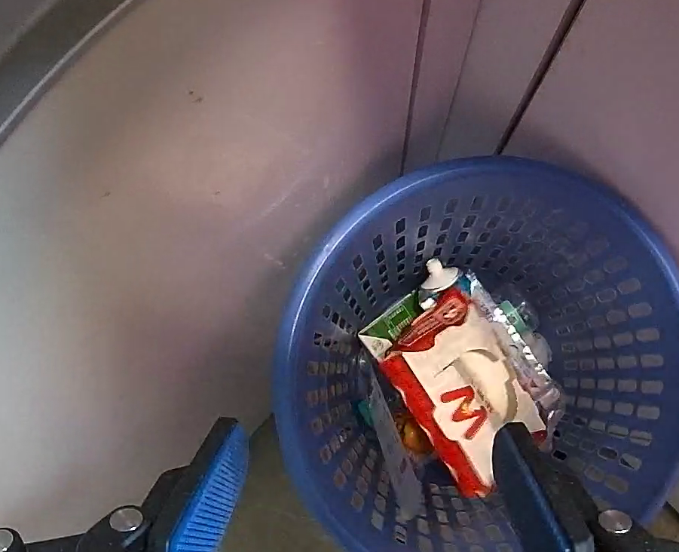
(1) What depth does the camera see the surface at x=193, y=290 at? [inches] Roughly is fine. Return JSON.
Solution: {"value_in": 8}
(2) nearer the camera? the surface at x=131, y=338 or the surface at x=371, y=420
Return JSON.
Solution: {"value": "surface at x=131, y=338"}
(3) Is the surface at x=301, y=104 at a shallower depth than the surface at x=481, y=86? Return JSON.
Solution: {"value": true}
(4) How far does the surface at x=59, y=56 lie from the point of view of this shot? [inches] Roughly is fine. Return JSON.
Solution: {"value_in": 3}
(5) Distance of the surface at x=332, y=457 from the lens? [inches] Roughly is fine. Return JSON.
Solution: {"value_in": 11}
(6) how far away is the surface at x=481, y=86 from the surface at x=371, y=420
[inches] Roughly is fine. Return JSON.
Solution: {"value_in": 11}
